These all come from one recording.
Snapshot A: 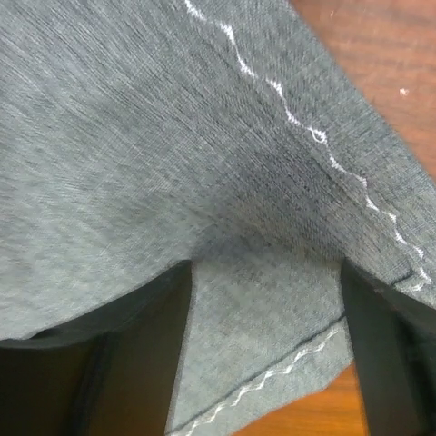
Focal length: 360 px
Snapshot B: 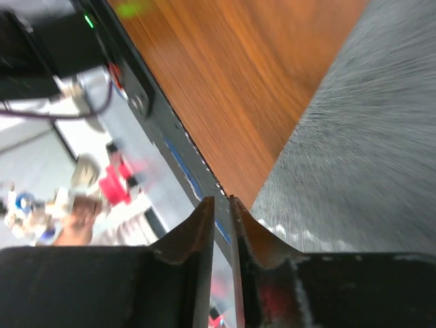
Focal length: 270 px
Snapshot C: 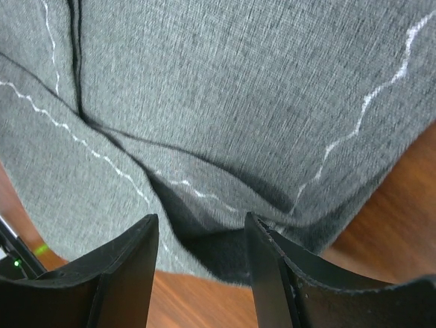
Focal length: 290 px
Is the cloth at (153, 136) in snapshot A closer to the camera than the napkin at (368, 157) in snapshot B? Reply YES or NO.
NO.
